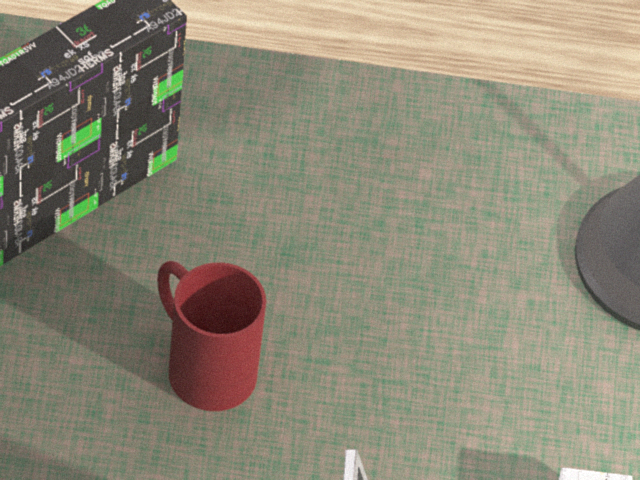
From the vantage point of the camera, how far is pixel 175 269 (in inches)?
89.51

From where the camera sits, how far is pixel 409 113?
250.0cm

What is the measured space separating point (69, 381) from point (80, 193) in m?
0.163

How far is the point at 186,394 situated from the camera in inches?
90.40

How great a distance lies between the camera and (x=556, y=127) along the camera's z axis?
2505 mm

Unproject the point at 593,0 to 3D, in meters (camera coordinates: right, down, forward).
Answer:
(0.352, -0.308, 3.790)

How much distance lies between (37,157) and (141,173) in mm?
150

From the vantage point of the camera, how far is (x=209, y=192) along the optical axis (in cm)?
243.2

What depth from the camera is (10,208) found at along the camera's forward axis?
2.317 m

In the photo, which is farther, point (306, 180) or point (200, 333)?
point (306, 180)

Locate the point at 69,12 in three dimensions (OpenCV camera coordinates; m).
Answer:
(-0.315, -0.286, 3.703)

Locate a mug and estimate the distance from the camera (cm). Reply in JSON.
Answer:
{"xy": [206, 312], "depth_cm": 231.0}

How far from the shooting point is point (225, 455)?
7.481 ft

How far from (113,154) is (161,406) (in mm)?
215

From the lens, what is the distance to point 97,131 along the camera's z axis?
232.9 cm

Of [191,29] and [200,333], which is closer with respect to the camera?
[200,333]

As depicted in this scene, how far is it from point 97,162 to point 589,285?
16.14 inches

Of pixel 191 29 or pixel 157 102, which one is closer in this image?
pixel 157 102
